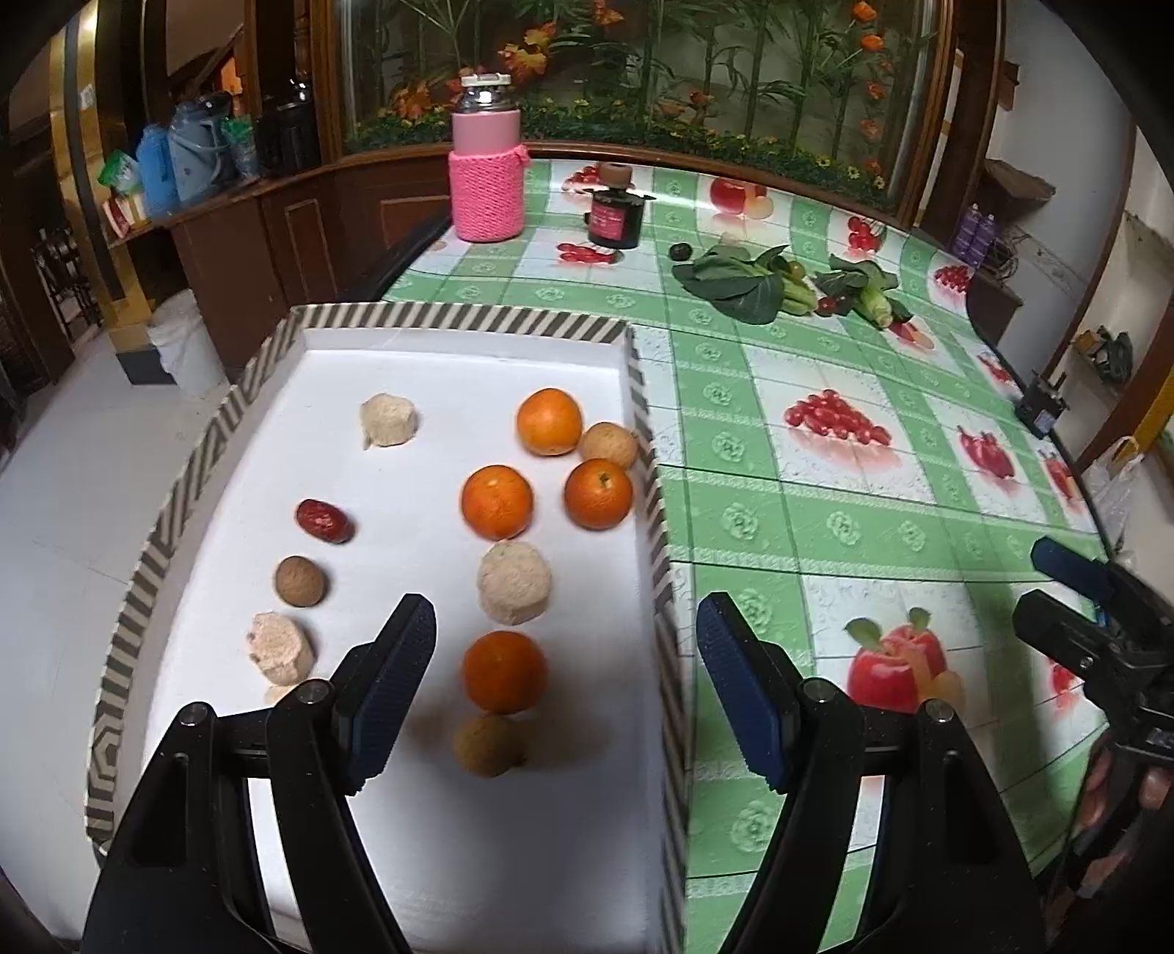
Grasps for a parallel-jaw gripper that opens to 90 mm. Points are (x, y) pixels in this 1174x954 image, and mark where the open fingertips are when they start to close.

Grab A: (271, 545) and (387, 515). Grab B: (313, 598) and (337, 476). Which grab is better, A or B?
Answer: A

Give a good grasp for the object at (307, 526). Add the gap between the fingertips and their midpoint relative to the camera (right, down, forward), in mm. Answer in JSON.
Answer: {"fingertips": [[284, 511], [375, 548]], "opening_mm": 57, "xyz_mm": [-111, 22, 189]}

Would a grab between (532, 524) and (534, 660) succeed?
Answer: No

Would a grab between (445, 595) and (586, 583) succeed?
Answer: Yes

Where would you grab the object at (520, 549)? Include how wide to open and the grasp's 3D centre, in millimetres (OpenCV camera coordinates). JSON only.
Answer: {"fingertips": [[454, 589], [577, 586]], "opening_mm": 50, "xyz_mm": [-20, 44, 181]}

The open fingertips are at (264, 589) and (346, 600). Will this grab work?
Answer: Yes

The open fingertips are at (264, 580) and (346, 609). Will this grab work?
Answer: Yes

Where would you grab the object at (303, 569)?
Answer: [[263, 586], [350, 595]]

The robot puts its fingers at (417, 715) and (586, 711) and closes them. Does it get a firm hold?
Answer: Yes

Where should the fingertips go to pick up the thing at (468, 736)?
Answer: [[391, 729], [606, 668]]

